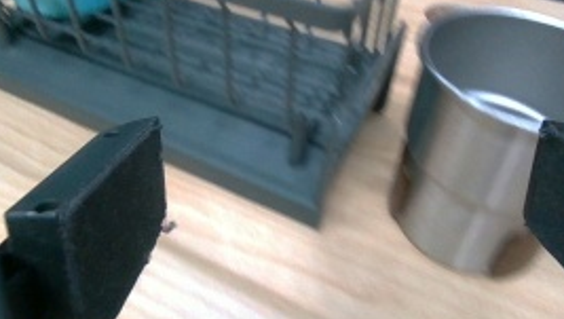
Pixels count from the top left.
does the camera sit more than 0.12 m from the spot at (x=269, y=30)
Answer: yes
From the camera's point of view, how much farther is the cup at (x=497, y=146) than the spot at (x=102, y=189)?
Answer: 0.068 m
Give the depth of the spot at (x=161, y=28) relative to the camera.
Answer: 0.249 m
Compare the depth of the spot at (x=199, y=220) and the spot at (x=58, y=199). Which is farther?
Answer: the spot at (x=199, y=220)
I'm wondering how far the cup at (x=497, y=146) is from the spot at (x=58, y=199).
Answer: 0.123 m
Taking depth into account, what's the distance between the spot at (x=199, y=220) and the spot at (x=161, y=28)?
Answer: 0.112 m
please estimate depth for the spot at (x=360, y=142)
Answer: 0.244 m
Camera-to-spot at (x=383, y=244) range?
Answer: 0.198 m
